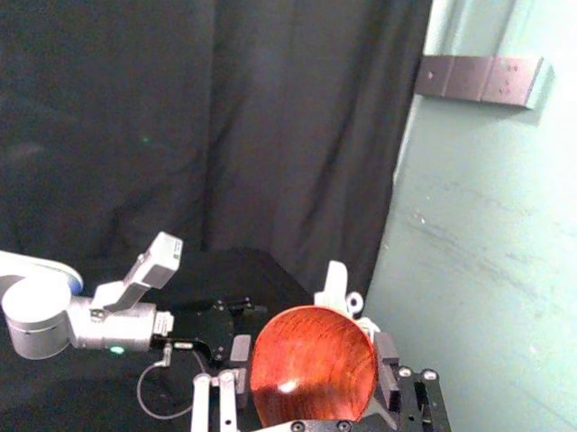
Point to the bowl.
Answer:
(310, 364)

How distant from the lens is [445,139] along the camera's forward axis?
823 millimetres

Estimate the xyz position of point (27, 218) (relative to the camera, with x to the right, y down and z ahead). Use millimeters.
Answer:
(-508, 3, 686)

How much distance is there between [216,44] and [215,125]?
0.162 m

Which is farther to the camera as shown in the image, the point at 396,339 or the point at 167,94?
the point at 396,339

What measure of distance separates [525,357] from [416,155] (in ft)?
1.636

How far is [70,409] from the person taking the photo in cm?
43.7

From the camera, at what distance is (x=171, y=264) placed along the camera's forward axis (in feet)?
1.108

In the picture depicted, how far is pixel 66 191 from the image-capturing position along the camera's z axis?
0.697m

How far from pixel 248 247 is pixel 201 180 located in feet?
0.764

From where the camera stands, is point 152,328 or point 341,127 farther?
point 341,127

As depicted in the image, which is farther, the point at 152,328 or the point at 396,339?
the point at 396,339

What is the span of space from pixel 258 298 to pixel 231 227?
0.226 metres

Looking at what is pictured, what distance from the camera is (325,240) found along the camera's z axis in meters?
1.003

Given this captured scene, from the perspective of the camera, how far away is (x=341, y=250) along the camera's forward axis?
1.017 m

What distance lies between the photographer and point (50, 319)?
14.28 inches

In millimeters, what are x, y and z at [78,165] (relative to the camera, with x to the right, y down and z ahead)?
(-407, -101, 686)

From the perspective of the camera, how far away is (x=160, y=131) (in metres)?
0.724
